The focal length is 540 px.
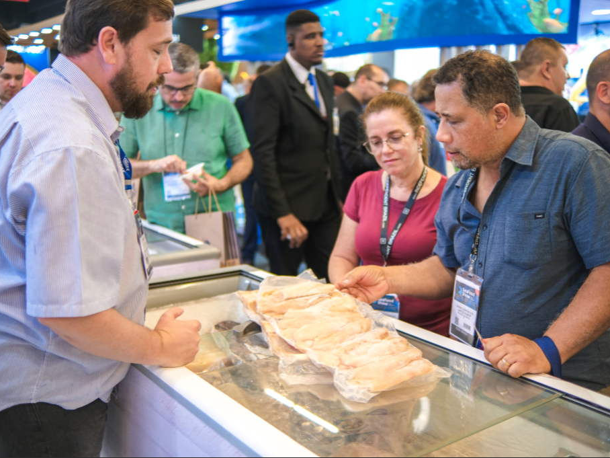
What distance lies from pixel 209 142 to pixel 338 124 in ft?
5.01

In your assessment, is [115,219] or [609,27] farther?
[609,27]

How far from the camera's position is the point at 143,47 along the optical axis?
4.22 ft

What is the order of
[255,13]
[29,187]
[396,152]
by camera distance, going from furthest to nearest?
[255,13], [396,152], [29,187]

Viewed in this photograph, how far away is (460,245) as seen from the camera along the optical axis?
6.02 feet

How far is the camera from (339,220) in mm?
3907

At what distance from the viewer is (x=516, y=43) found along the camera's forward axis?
146 inches

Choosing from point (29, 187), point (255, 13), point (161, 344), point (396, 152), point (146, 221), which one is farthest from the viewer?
point (255, 13)

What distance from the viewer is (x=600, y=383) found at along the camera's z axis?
5.47 feet

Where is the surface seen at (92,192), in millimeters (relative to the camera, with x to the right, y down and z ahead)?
(-430, -73, 1105)

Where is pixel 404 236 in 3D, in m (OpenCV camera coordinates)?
(0.42, 0.03, 2.32)

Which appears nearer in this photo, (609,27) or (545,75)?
(545,75)

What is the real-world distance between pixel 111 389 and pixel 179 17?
290 centimetres

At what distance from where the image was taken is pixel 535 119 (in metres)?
2.96

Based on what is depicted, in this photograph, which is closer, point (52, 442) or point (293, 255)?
point (52, 442)

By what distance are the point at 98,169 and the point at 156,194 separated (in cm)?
220

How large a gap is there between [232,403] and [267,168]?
2667mm

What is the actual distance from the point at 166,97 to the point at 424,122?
4.94 ft

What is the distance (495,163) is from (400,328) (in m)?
0.59

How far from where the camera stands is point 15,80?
3.50 m

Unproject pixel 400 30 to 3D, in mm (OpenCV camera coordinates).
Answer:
(770, -1604, 4405)

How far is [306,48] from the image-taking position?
3.67 meters

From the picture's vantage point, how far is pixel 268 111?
11.9 ft
